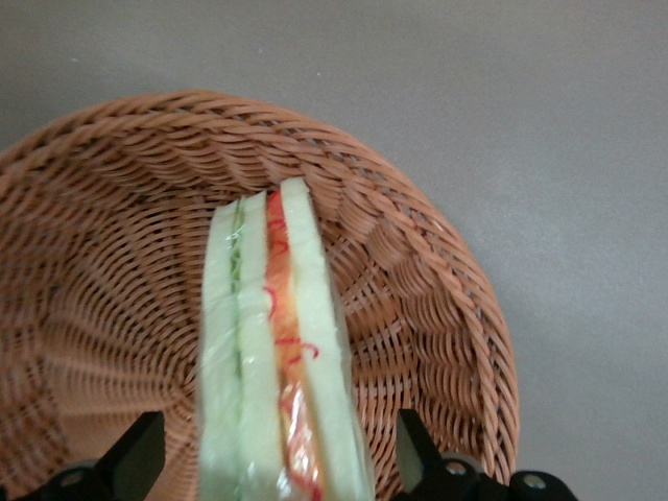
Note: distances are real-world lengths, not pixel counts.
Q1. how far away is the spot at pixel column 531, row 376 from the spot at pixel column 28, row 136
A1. 26.7 centimetres

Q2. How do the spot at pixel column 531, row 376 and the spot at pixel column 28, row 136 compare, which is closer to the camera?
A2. the spot at pixel column 28, row 136

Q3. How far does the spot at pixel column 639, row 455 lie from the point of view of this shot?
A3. 22.6 centimetres

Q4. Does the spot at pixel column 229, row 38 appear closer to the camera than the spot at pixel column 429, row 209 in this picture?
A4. no

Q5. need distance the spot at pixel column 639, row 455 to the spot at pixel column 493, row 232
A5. 15.2 centimetres

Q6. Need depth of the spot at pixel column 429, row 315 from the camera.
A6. 19.3 centimetres

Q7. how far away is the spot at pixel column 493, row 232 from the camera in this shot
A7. 21.6 centimetres

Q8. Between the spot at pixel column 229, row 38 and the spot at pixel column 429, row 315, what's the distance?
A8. 17.4 centimetres

